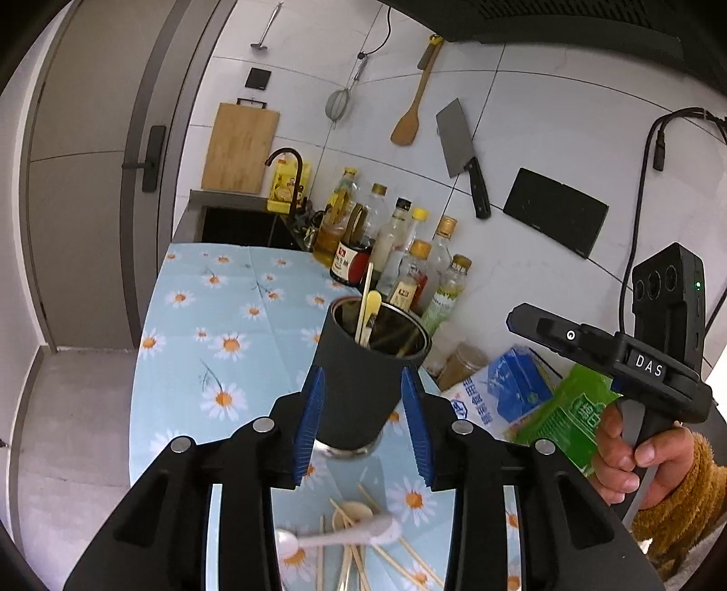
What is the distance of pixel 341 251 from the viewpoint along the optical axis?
0.678m

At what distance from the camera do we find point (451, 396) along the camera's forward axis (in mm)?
404

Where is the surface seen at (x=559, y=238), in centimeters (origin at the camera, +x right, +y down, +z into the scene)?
(29.2, -9.9, 34.0)

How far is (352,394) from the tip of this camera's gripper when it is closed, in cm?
13.2

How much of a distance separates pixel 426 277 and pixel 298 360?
0.271 metres

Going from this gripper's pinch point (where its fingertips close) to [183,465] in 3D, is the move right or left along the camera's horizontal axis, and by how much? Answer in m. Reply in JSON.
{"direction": "left", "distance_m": 0.050}

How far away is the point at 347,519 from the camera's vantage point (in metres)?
0.219

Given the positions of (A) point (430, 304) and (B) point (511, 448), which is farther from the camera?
(A) point (430, 304)

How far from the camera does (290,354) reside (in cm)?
42.7

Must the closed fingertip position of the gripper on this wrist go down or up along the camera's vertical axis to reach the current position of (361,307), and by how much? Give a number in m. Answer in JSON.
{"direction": "up", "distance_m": 0.031}

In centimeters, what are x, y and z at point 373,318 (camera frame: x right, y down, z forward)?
(1.0, 1.6, 31.5)

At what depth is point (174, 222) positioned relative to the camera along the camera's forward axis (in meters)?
0.962

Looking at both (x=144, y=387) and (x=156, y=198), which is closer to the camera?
(x=144, y=387)

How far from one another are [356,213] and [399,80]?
49.3 cm

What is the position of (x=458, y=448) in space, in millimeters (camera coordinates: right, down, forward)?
(28, 43, 72)

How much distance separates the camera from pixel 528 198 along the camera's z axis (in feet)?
1.242

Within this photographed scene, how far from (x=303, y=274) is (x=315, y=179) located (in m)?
0.665

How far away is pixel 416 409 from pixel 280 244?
39.96 inches

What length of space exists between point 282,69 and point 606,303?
4.105 ft

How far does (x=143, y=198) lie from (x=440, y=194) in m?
1.141

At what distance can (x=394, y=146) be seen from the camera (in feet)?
2.227

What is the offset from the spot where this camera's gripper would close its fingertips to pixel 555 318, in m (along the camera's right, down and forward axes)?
(0.114, -0.026, 0.009)

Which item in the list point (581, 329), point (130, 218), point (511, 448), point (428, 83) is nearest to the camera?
point (511, 448)

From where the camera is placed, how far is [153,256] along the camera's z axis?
99.4cm

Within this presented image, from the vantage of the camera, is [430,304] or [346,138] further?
[346,138]

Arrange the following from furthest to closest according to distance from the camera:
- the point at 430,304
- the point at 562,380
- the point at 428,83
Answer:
the point at 428,83, the point at 430,304, the point at 562,380

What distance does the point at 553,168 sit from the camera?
1.102 feet
